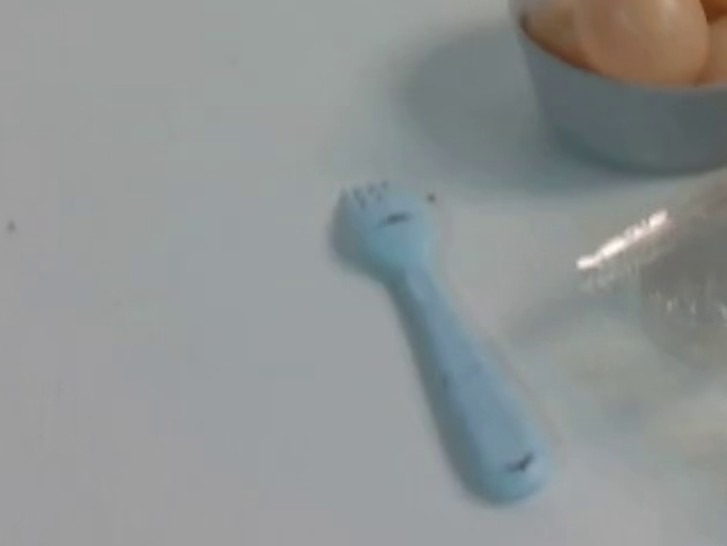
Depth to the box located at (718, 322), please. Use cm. Around 44.3 cm.
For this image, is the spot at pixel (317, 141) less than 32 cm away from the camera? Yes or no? No.
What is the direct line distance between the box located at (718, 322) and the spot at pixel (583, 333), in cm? Around 4.2 cm.
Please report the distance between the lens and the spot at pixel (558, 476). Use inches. Around 16.1 in.
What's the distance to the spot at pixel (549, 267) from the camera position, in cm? Around 47.9 cm.
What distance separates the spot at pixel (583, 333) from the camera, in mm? Around 452 mm.
